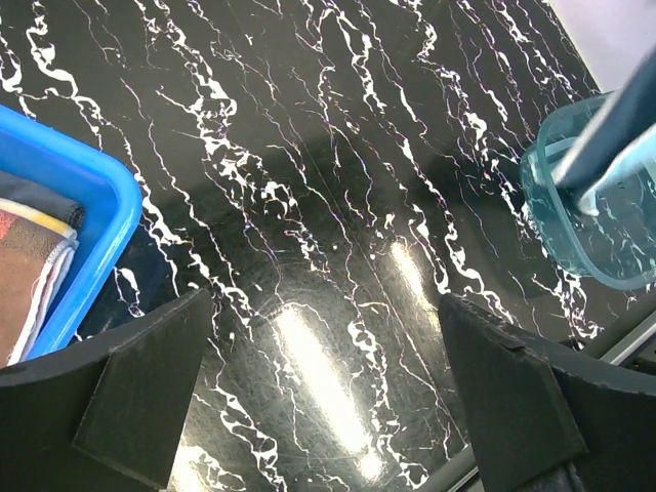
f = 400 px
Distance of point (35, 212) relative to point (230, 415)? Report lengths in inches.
Close to 10.7 in.
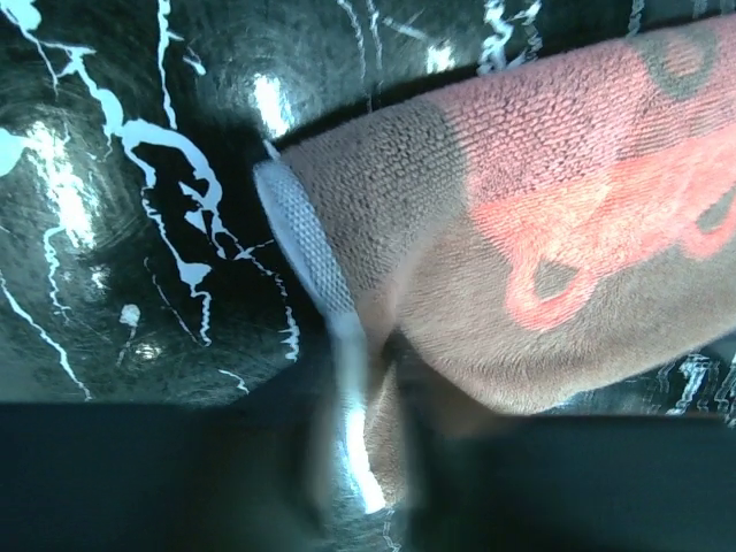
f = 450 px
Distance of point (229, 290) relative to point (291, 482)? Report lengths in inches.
Close to 3.2 in.
